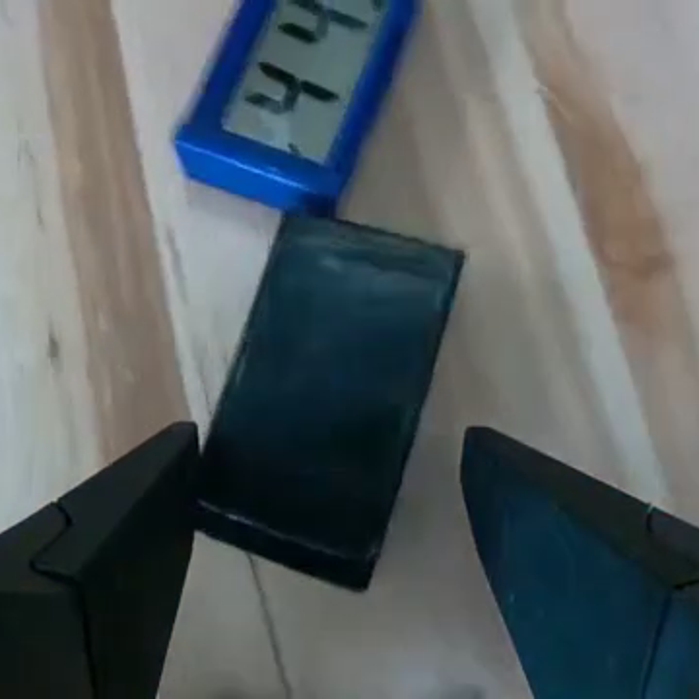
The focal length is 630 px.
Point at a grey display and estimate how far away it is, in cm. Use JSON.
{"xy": [288, 107], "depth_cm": 12.5}
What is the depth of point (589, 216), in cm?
13.1
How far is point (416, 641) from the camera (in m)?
0.12
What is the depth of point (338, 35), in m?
0.13
